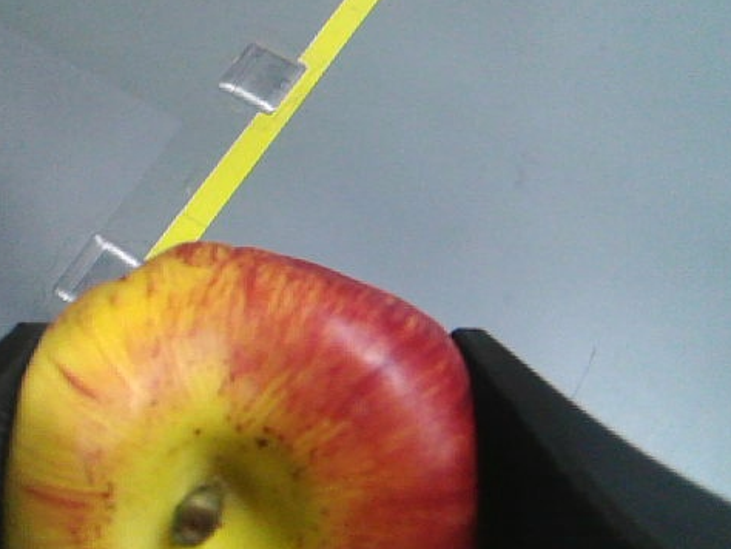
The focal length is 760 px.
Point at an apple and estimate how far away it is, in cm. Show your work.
Position in the image: (241, 415)
Opposite edges: (17, 414), (471, 414)
Span in the image = 471 − 17 = 454 px
Actual span ≈ 5.9 cm
Distance = focal length × actual span ÷ span in the image = 760 × 5.9 ÷ 454 = 9.9 cm
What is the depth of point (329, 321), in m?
0.10
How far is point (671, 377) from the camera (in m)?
1.04
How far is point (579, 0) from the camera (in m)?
1.35
